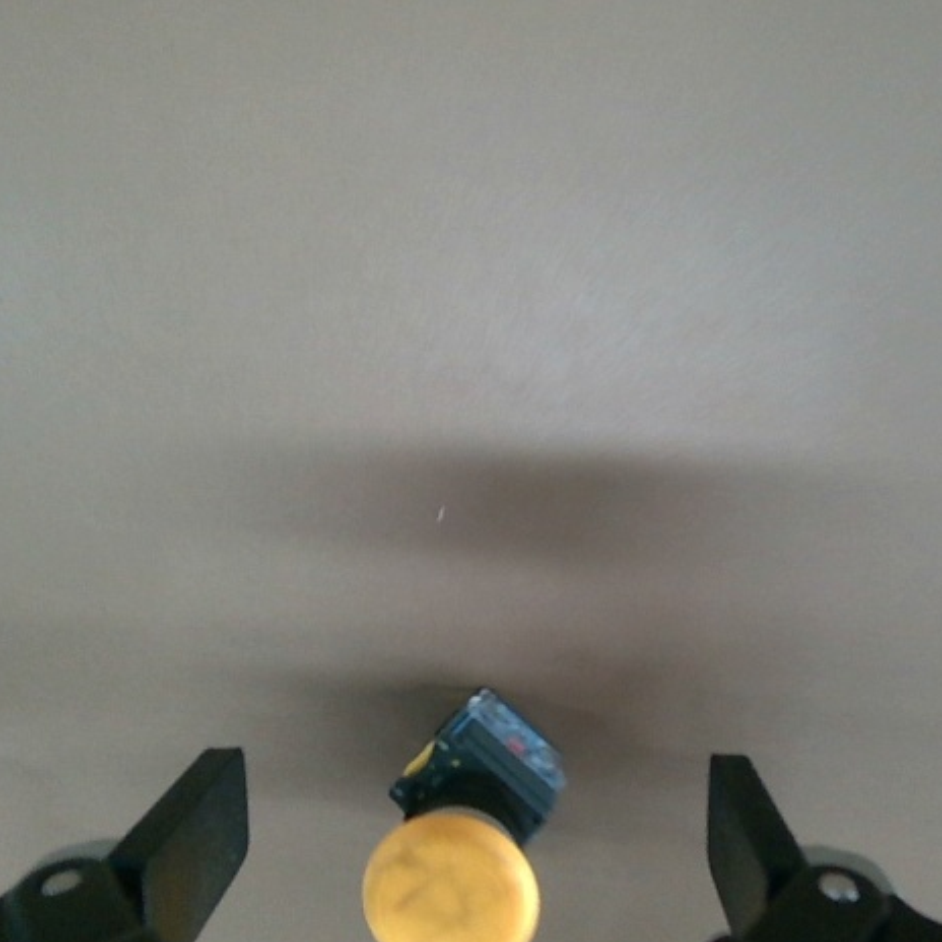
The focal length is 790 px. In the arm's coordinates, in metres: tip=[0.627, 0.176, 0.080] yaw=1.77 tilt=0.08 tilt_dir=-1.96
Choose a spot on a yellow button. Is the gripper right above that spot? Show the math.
Yellow button: pixel (453, 888)
Going straight down, the gripper lands at: (518, 660)
Offset right in the image: about -0.007 m
Offset up in the image: about -0.025 m
Image right, in the arm's axes = (cos(yaw), sin(yaw)) = (cos(1.77), sin(1.77)) = (-0.198, 0.980)
Image up, in the arm's axes = (-sin(yaw), cos(yaw)) = (-0.980, -0.198)
Move = offset right * image right + offset up * image up = -0.007 * (-0.198, 0.980) + (-0.025) * (-0.980, -0.198) = (0.026, -0.002) m
Goal = tip + move = (0.627, 0.176) + (0.026, -0.002) = (0.653, 0.174) m
Length of the move = sqrt(0.026^2 + (-0.002)^2) = 0.026 m
Lined up (within 0.02 m)? 0.026 >= 0.02, so no
